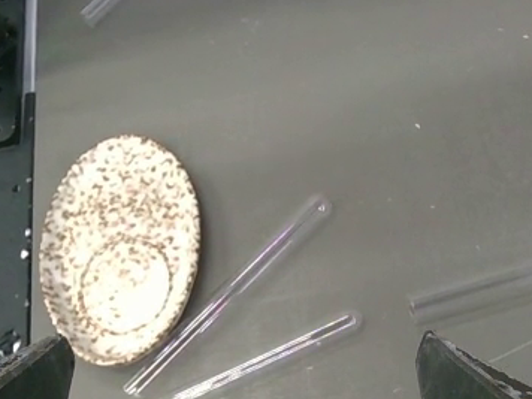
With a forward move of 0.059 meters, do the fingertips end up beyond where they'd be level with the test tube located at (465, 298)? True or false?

false

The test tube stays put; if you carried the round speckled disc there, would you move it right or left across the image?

right

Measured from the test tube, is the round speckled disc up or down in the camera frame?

up

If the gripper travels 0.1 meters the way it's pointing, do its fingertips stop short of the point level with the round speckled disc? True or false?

true

